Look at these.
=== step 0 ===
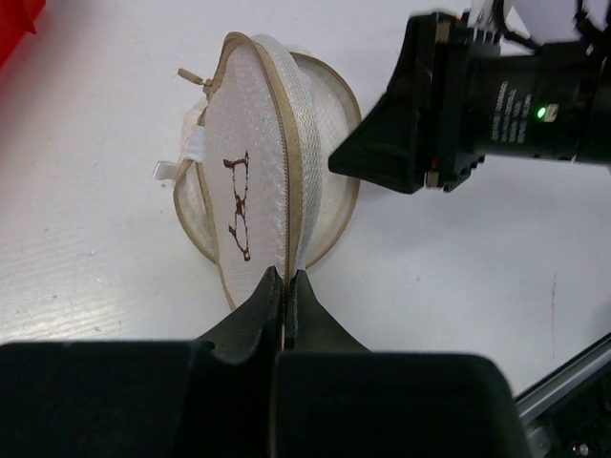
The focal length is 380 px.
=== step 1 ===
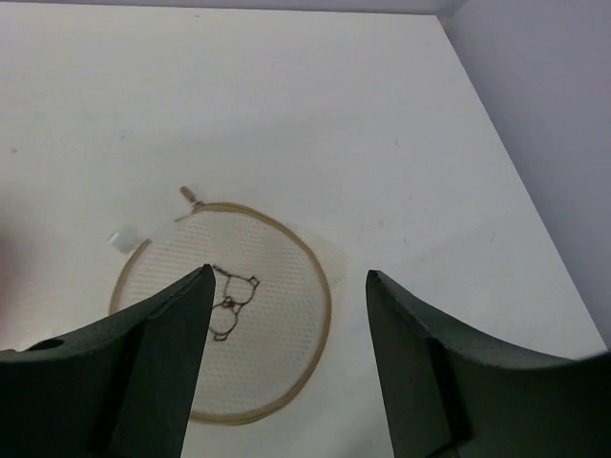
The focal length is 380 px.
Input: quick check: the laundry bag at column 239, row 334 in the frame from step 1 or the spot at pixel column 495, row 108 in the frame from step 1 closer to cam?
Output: laundry bag at column 239, row 334 in the frame from step 1
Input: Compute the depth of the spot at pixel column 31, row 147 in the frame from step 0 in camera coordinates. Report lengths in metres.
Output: 0.281
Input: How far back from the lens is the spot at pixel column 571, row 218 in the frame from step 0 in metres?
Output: 0.477
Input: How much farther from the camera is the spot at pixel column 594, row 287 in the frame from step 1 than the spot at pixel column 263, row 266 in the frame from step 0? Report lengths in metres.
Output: 0.410
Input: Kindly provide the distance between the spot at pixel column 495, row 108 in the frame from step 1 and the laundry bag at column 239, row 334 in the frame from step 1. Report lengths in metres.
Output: 0.564
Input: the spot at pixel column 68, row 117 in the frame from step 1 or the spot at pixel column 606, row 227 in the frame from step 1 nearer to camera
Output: spot at pixel column 68, row 117 in the frame from step 1
